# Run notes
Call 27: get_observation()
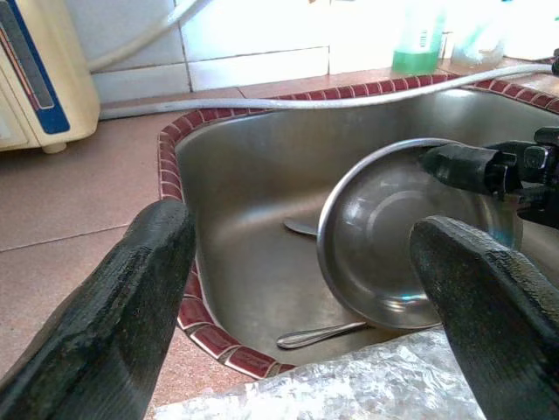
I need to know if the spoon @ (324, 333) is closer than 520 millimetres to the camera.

Yes.

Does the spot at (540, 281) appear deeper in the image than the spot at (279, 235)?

No.

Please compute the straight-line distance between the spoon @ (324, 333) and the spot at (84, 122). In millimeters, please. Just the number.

274

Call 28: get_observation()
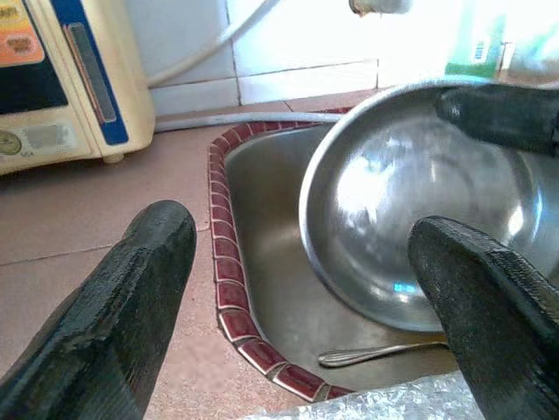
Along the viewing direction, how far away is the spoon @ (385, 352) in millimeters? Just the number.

307

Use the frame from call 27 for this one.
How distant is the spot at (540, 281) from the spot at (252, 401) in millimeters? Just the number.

74

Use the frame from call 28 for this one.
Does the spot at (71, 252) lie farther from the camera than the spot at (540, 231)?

Yes.

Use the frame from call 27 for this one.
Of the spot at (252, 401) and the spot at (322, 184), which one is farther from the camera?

spot at (322, 184)

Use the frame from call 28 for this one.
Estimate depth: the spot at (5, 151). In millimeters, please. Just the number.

270

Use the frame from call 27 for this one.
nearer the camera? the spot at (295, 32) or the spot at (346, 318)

spot at (346, 318)

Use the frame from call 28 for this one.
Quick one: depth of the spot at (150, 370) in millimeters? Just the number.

73

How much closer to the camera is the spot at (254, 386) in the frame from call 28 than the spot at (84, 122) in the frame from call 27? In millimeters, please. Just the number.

144

